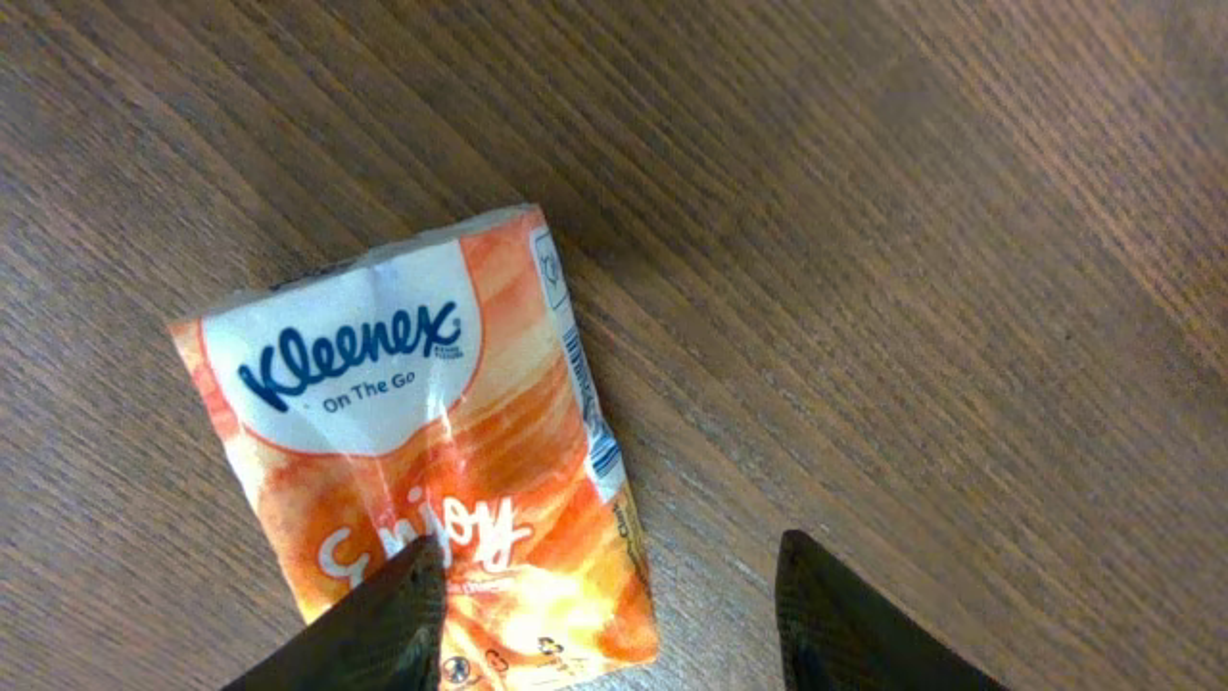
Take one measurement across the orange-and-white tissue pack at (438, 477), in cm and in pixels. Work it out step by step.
True span ≈ 5.3 cm
Opposite edges: (265, 533), (605, 425)
Span in the image = √((605 − 265)² + (533 − 425)²) = 357 px
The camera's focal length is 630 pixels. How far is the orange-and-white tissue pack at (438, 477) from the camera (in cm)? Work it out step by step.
Depth = focal length × true span ÷ span in the image = 630 × 5.3 ÷ 357 = 9.4 cm
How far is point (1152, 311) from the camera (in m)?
0.133
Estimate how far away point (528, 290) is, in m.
0.093
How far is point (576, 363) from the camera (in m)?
0.100
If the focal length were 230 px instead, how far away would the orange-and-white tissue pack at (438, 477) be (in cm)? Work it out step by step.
Depth = focal length × true span ÷ span in the image = 230 × 5.3 ÷ 357 = 3.4 cm
